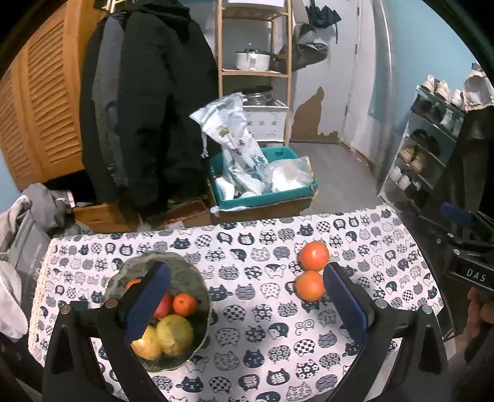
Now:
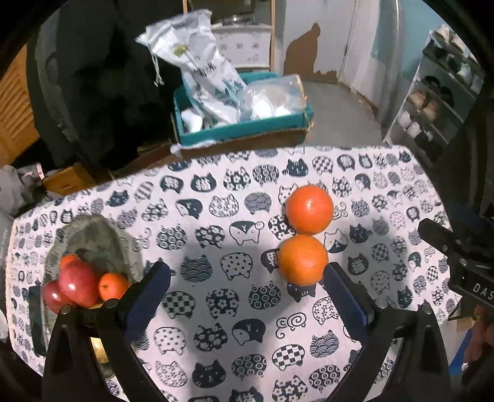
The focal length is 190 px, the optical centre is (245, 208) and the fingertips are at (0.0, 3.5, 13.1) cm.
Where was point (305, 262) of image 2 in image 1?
[312, 286]
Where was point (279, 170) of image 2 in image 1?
[295, 232]
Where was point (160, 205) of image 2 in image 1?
[218, 251]
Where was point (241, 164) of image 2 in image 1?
[270, 227]
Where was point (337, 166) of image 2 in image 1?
[333, 227]
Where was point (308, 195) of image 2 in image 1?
[314, 247]
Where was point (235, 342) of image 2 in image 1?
[270, 337]
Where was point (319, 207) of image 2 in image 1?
[320, 255]
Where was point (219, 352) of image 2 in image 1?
[260, 343]
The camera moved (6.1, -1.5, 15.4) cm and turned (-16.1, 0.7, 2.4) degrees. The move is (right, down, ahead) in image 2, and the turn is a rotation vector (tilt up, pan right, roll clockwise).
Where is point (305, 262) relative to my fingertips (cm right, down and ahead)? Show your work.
Same point in image 1: (312, 286)
Lens distortion: too large to triangulate
Estimated depth ≈ 19.4 cm
Right of the camera ≈ 6.5 cm
Down from the camera ≈ 5.9 cm
From the fingertips = (right, down, depth) - fingertips = (6.5, 5.9, 19.4) - (0.0, 3.5, 13.1) = (6.5, 2.4, 6.3) cm
If I closed now, would that point be between the fingertips? no
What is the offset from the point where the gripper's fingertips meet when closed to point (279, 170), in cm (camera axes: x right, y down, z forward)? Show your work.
Same point in image 1: (295, 232)
Lens distortion: small
With the camera's turn undone = (295, 232) rotated by (16.1, -0.7, -2.4) degrees = (293, 176)
Disparity in x = 293 - 279 = 14 px
Pixels from centre = 293 - 245 = 48 px
Depth = (focal length · move right - pixels from centre · move ahead) / disparity = (190 · 6.1 - 48 · 15.4) / 14 = (1159 - 739.2) / 14 = 419.8 / 14 = 30.0 cm
Right of the camera ≈ 5.5 cm
Down from the camera ≈ -6.2 cm
From the fingertips = (right, down, depth) - fingertips = (5.5, -6.2, 30.0) - (0.0, 3.5, 13.1) = (5.5, -9.7, 16.9) cm
If I closed now, would that point be between the fingertips? no
